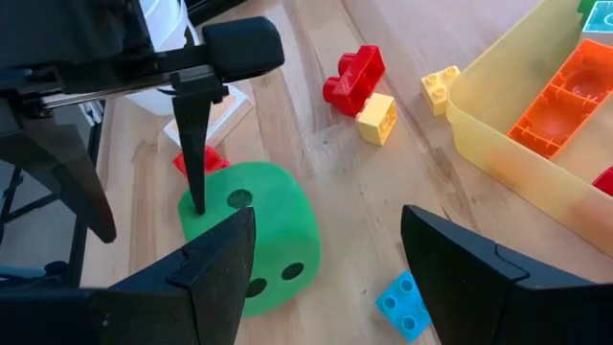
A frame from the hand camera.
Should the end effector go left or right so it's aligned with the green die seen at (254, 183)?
left

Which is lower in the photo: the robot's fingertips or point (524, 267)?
point (524, 267)

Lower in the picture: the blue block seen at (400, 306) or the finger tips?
the blue block seen at (400, 306)

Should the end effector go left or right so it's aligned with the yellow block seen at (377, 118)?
right

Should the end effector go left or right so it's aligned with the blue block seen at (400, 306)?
right

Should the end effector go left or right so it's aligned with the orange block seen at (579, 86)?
right

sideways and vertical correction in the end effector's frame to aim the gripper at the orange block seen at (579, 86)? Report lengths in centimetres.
right by 17.3 centimetres and up by 3.6 centimetres

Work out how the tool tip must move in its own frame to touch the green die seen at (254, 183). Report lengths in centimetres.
left by 4.5 centimetres, down by 2.6 centimetres and forward by 9.9 centimetres

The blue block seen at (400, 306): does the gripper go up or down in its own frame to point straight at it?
down

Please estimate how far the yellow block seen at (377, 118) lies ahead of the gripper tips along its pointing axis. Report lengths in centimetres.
about 16.4 centimetres

